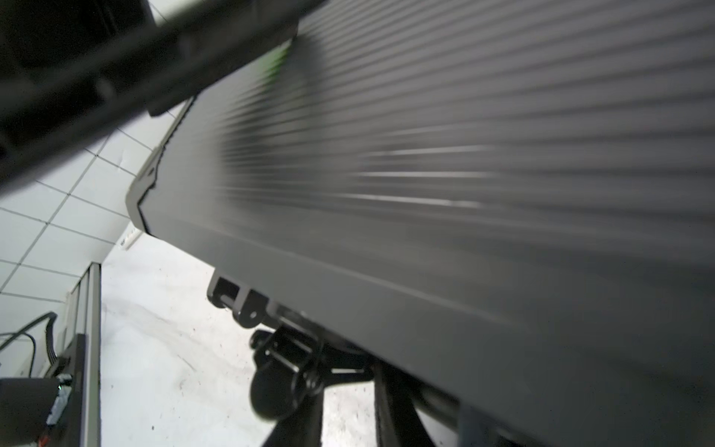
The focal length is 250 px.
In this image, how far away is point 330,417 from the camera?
0.134 meters

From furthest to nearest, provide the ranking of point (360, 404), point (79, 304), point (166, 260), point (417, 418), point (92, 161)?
point (92, 161) > point (79, 304) > point (166, 260) > point (360, 404) > point (417, 418)

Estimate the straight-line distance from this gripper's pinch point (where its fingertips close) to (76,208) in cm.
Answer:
65.8

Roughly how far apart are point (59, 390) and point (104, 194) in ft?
1.143

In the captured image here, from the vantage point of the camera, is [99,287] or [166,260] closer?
[166,260]

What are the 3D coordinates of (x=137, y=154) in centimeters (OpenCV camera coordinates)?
(-43.8, -13.1, 51.7)

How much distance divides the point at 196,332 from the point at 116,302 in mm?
240

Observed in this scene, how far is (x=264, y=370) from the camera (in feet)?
0.262

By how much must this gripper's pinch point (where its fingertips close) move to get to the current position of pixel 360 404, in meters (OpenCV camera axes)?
(0.005, 0.037, 0.034)

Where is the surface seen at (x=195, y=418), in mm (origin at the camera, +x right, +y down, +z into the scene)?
(-115, 137, 187)

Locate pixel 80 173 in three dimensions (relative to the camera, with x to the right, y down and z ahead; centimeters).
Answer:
(-50.9, -8.8, 47.1)

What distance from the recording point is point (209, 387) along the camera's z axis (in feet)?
0.634

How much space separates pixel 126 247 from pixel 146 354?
27.4 cm

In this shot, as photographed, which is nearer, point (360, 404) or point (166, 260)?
point (360, 404)

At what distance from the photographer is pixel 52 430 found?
280 millimetres

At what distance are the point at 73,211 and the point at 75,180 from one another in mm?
57

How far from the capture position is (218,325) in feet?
0.721

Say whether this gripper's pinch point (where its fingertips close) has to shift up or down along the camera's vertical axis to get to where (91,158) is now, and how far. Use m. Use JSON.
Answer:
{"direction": "up", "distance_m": 0.164}

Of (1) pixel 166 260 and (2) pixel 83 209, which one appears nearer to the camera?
(1) pixel 166 260

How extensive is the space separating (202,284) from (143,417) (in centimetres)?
11.2

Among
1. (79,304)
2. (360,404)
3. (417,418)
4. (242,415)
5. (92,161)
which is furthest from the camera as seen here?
(92,161)

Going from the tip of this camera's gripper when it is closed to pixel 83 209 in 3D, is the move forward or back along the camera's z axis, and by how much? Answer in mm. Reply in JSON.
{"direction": "forward", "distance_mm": 393}

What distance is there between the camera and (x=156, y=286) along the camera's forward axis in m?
0.319

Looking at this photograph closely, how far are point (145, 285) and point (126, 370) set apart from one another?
0.104 metres

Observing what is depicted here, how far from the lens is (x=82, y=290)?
1.524 ft

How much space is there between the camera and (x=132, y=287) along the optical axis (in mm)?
359

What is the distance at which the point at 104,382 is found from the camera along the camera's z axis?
283 mm
